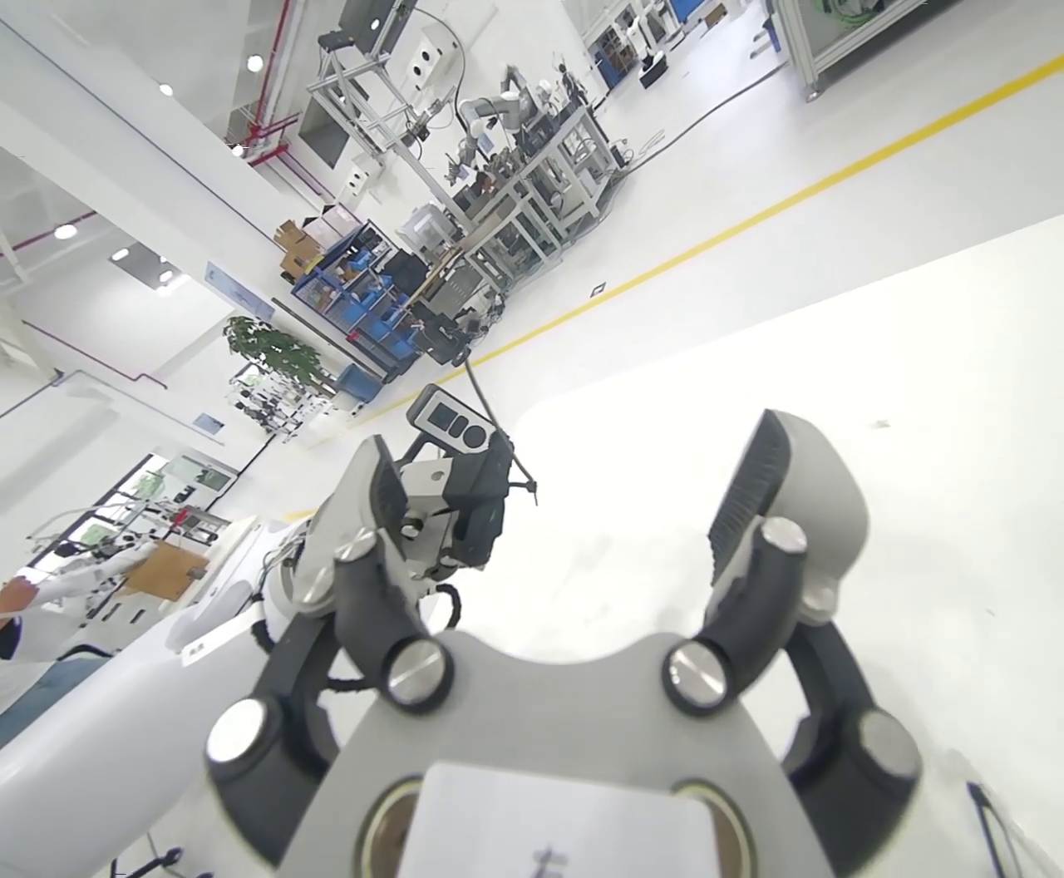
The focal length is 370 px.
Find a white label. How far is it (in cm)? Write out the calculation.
Pixel: (478, 821)
Edges: (413, 820), (711, 820)
Size in the image = 711 - 413 = 298 px
Actual size ≈ 3.6 cm
Depth = focal length × actual size / size in the image = 370 × 3.6 / 298 = 4.5 cm
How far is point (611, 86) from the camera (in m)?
5.287
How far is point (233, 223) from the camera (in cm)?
417.1
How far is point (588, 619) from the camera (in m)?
0.356
